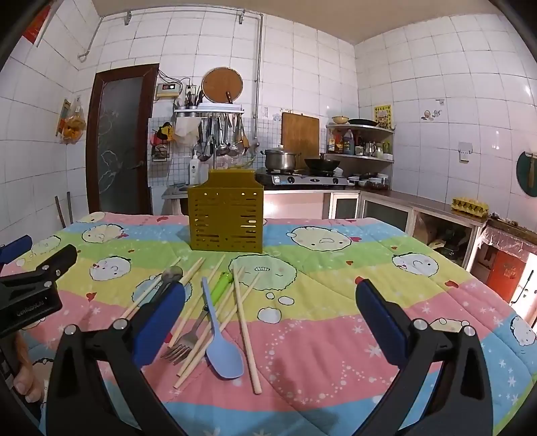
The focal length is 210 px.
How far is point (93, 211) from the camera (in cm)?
135.4
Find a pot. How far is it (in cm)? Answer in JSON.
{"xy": [277, 159], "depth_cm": 151.0}
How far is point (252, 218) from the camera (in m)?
0.400
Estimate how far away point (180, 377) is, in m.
0.131
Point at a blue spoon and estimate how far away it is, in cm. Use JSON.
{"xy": [224, 356], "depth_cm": 16.1}
